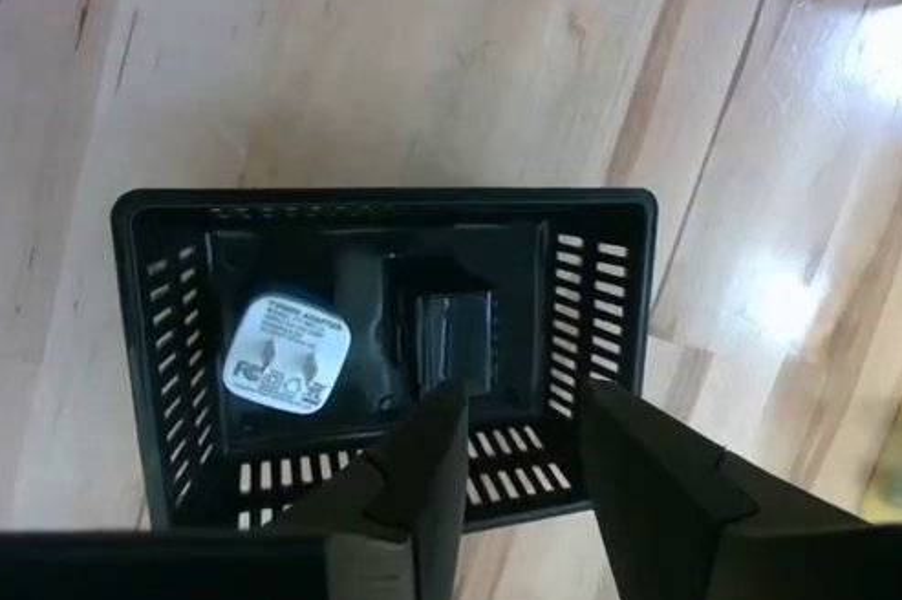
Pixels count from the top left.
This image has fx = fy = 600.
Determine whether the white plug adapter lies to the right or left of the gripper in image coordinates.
left
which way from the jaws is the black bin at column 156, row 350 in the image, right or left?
left
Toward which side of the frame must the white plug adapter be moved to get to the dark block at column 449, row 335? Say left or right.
right
